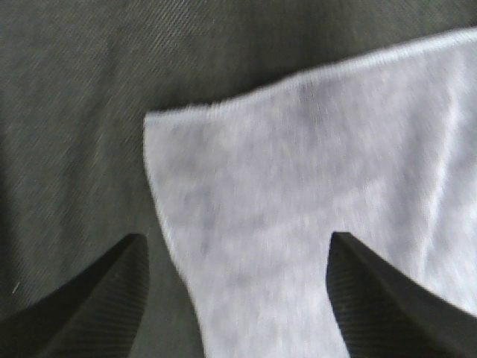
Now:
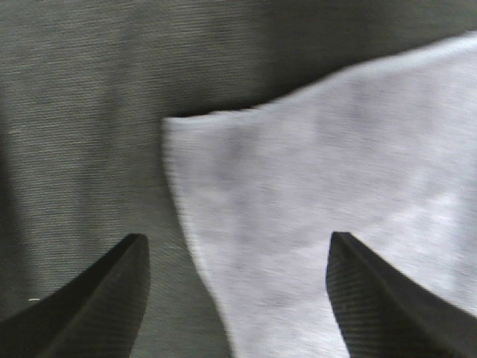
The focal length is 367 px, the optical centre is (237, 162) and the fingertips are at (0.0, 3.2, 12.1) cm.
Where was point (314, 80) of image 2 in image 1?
[269, 81]
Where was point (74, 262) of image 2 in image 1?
[56, 250]
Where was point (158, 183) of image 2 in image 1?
[137, 173]
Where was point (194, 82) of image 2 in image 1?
[170, 81]
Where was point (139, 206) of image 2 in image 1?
[118, 196]
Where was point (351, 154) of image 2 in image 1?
[299, 146]
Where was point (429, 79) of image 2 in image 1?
[360, 84]
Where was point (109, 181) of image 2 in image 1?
[91, 174]
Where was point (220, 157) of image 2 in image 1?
[190, 149]
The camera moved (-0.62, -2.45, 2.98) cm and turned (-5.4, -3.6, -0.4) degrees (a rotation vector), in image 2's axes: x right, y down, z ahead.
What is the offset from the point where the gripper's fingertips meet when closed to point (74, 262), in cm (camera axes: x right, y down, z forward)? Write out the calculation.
Same point in image 1: (56, 250)
Lens distortion: small
Without the rotation = (56, 250) rotated by (5.4, 3.6, 0.4) degrees = (86, 211)
Parallax in y = 211 - 262 = -51 px
Pixels from centre = 211 - 162 = 49 px
Depth = (focal length · move down - pixels from centre · move ahead) / parallax = (367 · (-2.45) - 49 · 2.98) / (-51) = (-899.15 - 146.02) / (-51) = -1045.17 / (-51) = 20.5 cm
Right of the camera ≈ -8.9 cm
Down from the camera ≈ 5.5 cm
From the fingertips = (right, down, depth) - fingertips = (-8.9, 5.5, 20.5) - (0.0, 3.2, 12.1) = (-8.9, 2.3, 8.4) cm
Between the fingers? no
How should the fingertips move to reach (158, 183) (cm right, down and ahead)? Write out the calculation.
Same point in image 1: (137, 173)
Lens distortion: small
Without the rotation = (137, 173) rotated by (5.4, 3.6, 0.4) degrees = (161, 138)
Parallax in y = 138 - 183 = -45 px
Pixels from centre = 138 - 162 = -24 px
Depth = (focal length · move down - pixels from centre · move ahead) / parallax = (367 · (-2.45) - (-24) · 2.98) / (-45) = (-899.15 - (-71.52)) / (-45) = -827.63 / (-45) = 18.4 cm
Right of the camera = (x - centre x) · depth / focal length = (158 - 237) · 18.4 / 367 = -4.0 cm
Down from the camera = (y - centre y) · depth / focal length = (183 - 162) · 18.4 / 367 = 1.1 cm
From the fingertips = (right, down, depth) - fingertips = (-4.0, 1.1, 18.4) - (0.0, 3.2, 12.1) = (-4.0, -2.1, 6.3) cm
Between the fingers? no
